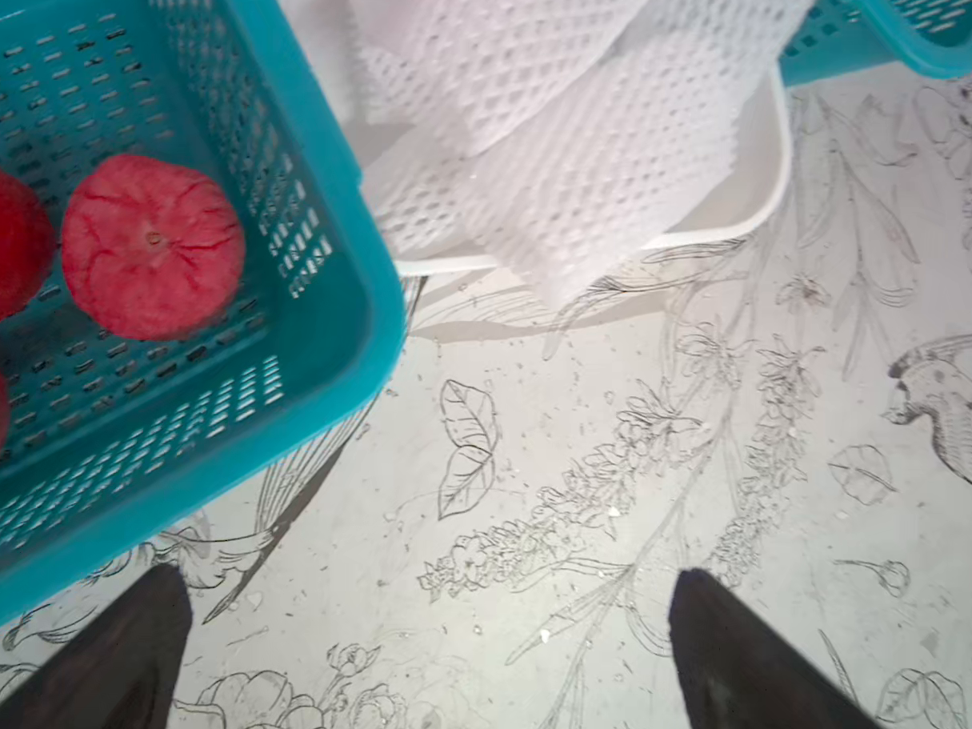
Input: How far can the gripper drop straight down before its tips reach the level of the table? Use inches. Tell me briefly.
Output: The drop is 7.1 inches.
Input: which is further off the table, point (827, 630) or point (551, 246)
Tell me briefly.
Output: Point (551, 246) is higher.
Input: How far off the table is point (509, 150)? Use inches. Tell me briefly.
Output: Its height is 3.3 inches.
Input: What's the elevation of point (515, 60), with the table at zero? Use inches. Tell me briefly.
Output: It's 3.7 inches up.
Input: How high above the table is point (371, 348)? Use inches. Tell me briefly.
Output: It's 4.2 inches up.
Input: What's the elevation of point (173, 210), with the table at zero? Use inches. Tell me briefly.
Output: Its height is 2.6 inches.
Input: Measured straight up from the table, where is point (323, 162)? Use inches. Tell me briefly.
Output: Its height is 4.2 inches.
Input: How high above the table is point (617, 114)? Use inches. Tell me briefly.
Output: Its height is 3.4 inches.
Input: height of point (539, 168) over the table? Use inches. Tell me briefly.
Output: Its height is 3.6 inches.
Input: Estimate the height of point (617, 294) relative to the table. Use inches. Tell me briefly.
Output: It's 0.0 inches up.
